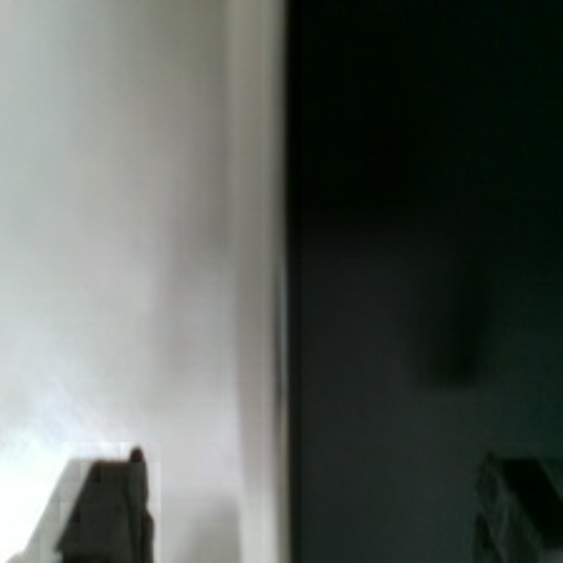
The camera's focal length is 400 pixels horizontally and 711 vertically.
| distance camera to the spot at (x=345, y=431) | 3.9 inches |
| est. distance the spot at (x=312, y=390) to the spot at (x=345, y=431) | 0.4 inches |
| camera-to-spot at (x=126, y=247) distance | 3.4 inches |
